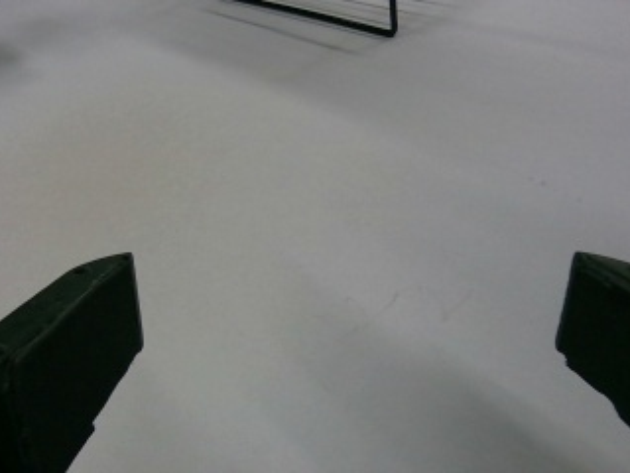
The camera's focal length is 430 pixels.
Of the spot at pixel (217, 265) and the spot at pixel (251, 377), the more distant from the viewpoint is the spot at pixel (217, 265).
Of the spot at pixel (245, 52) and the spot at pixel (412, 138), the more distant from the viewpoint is the spot at pixel (245, 52).
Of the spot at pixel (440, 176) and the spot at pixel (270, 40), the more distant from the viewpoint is the spot at pixel (270, 40).
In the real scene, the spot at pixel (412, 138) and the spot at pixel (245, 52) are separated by 0.156 metres, point to point.
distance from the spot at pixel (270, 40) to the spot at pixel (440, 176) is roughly 0.184 metres
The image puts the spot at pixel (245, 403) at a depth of 0.142 metres.
